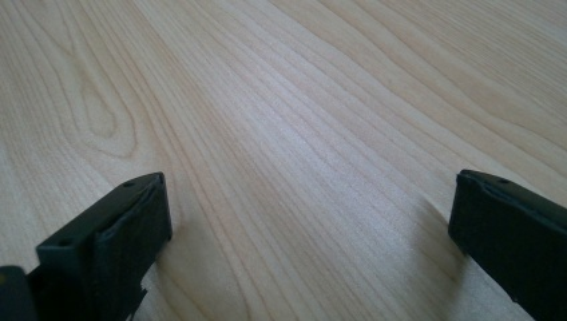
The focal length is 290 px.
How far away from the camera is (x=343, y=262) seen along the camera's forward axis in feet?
0.300

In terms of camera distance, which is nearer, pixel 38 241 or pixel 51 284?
pixel 51 284

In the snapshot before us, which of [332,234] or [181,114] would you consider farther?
[181,114]

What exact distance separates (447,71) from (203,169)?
11.3cm

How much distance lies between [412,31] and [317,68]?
5.4cm

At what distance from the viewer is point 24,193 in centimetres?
10.2

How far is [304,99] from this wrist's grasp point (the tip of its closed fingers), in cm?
3.3

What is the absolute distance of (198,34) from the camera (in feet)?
0.457

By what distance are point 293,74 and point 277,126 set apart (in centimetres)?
2.8

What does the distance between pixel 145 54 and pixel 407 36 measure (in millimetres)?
124

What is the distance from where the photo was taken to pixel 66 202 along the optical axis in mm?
100

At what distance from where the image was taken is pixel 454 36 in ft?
0.456

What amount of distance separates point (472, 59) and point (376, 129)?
6.3 centimetres

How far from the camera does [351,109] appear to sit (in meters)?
0.119

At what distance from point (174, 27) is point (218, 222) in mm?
102

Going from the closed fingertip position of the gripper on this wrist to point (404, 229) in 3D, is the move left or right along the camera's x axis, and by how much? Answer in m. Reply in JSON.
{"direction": "right", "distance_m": 0.032}

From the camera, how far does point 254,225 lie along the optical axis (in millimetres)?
97

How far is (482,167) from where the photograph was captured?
0.350 feet

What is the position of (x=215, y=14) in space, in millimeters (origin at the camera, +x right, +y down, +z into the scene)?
(-34, -74, 146)

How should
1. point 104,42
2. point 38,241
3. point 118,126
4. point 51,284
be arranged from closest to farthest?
point 51,284
point 38,241
point 118,126
point 104,42

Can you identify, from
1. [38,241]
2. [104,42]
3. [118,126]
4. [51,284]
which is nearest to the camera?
[51,284]

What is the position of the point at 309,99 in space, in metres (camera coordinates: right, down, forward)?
(0.011, -0.025, 0.121)

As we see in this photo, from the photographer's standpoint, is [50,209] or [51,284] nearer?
[51,284]

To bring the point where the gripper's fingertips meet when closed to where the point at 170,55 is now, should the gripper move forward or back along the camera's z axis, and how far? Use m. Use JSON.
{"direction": "forward", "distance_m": 0.020}

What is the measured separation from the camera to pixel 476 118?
11.7 cm

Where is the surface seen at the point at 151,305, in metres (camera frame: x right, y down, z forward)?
(-0.039, 0.043, 0.086)

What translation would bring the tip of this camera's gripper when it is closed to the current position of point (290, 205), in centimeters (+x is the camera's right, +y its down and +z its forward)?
(-0.6, 0.9, -1.2)
